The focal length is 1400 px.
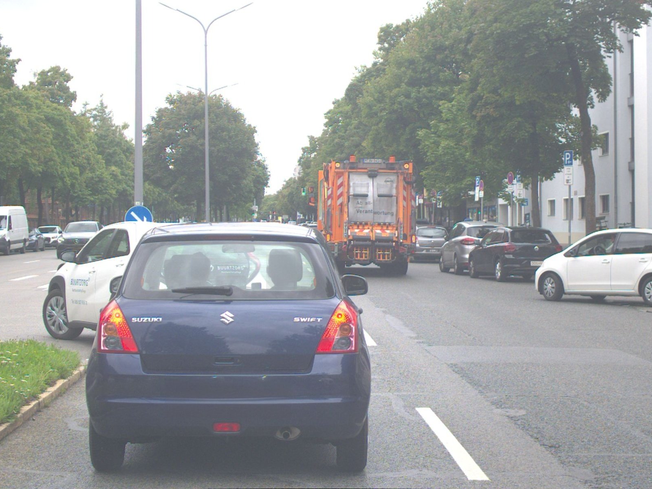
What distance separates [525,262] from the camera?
3586cm

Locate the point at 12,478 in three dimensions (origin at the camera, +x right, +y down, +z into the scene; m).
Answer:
(-1.85, 1.37, 8.19)

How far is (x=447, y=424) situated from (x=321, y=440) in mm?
2927

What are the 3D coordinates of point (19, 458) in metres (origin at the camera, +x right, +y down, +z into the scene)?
(-1.95, 1.35, 8.87)

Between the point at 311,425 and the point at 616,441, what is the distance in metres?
2.92

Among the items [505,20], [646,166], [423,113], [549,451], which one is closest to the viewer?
[549,451]

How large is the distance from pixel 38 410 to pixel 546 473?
3.98m

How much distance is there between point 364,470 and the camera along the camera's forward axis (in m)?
8.18

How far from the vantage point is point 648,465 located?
8.94 m

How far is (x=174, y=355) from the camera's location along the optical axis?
7.87 m

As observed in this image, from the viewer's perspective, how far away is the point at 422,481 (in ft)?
27.1

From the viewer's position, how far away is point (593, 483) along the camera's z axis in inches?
327

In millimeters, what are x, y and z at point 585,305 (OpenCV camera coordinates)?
(4894, 1146, 26384)

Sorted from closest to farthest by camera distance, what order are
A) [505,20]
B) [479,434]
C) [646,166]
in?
[479,434], [505,20], [646,166]

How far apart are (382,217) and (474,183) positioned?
18639 millimetres

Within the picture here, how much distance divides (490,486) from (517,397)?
4349 mm

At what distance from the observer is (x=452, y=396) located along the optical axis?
12340 mm

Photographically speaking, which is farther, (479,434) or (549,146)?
(549,146)

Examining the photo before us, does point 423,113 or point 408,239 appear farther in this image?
point 423,113

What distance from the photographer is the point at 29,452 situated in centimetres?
909

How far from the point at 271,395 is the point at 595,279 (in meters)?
20.0

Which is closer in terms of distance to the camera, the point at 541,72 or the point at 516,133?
the point at 541,72

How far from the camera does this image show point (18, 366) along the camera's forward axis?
11299 millimetres
